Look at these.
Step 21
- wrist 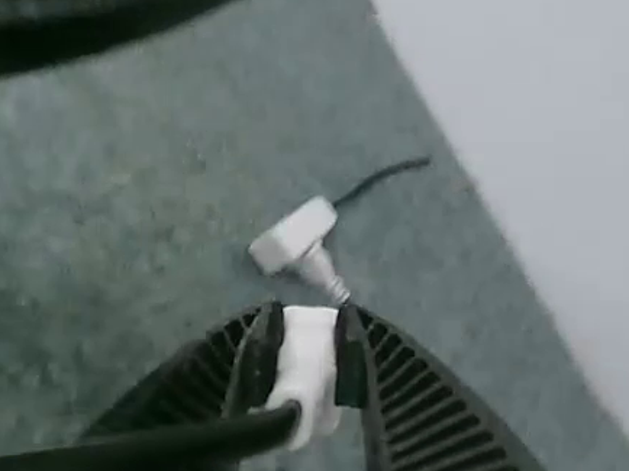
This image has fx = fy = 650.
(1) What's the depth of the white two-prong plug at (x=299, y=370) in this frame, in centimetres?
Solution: 11.9
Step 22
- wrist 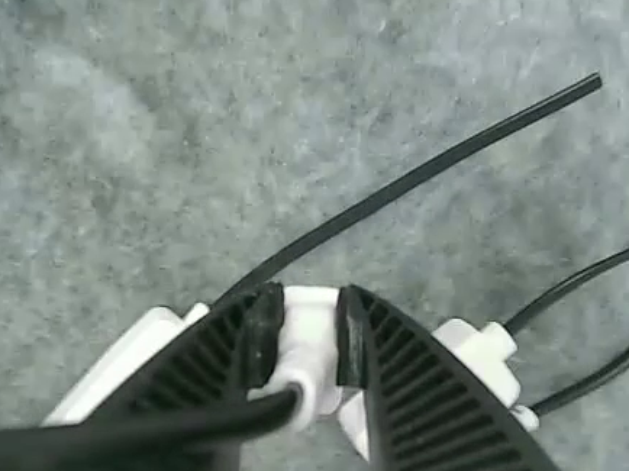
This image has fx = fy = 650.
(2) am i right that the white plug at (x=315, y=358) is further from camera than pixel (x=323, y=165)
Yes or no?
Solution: no
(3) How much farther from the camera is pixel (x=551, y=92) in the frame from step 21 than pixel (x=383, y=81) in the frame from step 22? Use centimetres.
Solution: 25.6
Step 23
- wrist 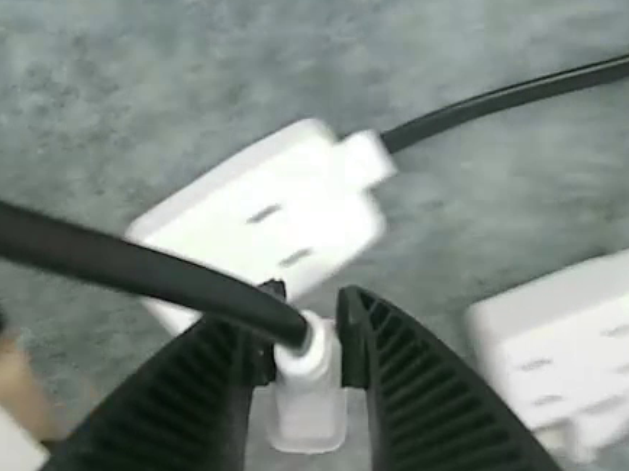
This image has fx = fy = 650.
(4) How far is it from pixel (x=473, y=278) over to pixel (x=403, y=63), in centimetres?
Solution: 5.6
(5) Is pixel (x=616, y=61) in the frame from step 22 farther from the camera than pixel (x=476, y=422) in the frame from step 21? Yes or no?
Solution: yes
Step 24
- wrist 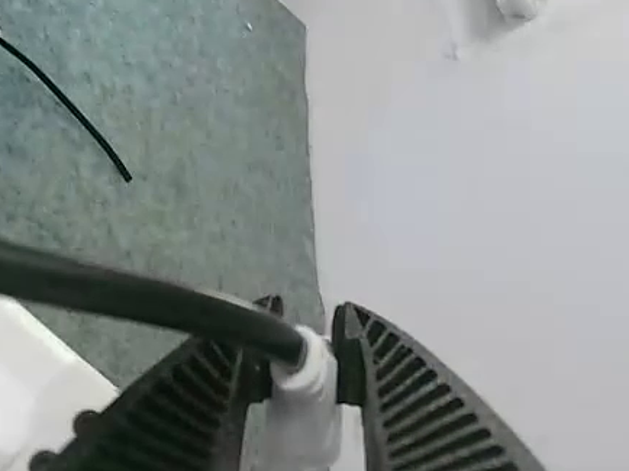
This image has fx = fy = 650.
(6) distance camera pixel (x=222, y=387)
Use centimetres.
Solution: 10.6
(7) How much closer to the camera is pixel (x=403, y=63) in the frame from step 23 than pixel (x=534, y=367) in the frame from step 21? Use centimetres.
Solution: 32.4
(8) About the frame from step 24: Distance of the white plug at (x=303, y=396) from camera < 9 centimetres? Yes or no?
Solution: no
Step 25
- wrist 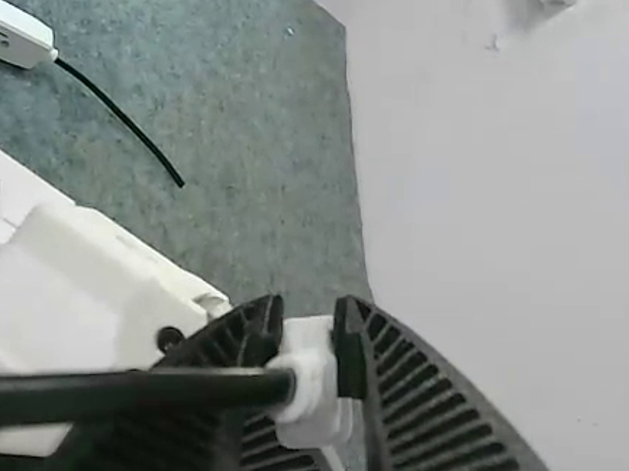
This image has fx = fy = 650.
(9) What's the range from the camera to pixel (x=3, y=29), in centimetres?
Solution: 39.6
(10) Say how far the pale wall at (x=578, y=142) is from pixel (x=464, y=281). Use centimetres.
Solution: 15.8
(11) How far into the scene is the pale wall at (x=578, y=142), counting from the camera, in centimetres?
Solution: 55.1
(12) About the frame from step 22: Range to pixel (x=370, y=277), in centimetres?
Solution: 19.4
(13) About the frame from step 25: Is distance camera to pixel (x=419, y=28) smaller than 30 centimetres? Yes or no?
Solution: no
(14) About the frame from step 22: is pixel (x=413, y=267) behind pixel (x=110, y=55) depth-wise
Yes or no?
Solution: yes
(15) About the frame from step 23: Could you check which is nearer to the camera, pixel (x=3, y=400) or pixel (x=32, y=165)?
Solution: pixel (x=32, y=165)
